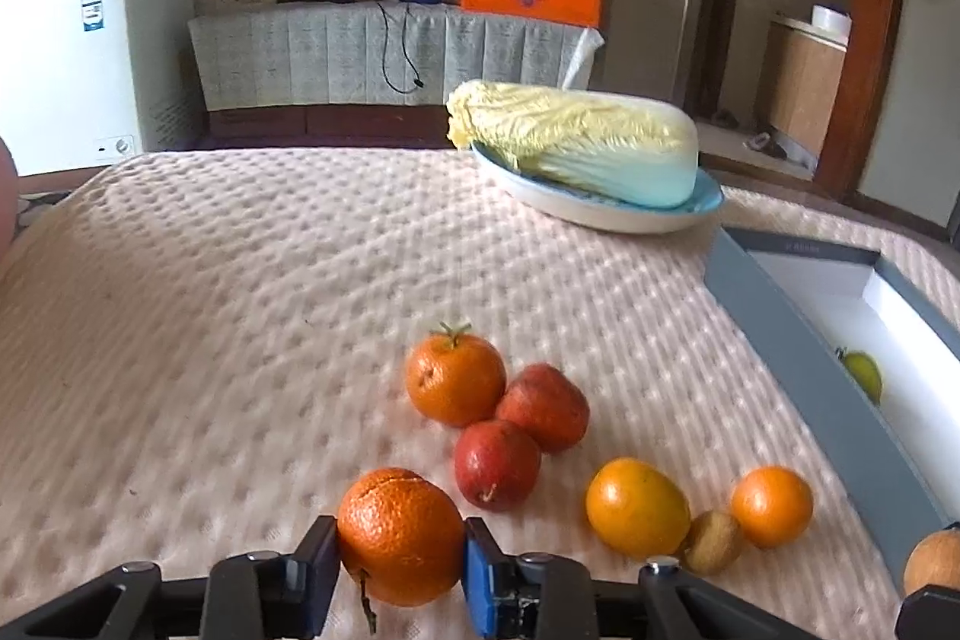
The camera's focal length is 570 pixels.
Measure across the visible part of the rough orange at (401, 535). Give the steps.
True span ~ 3.6 cm
Endpoints: (392, 468), (412, 607)
Span in pixels = sqrt((412 - 392)**2 + (607 - 468)**2) = 140 px
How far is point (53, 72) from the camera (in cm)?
125.5
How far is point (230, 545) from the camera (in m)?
0.185
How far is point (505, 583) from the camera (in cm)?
10.1
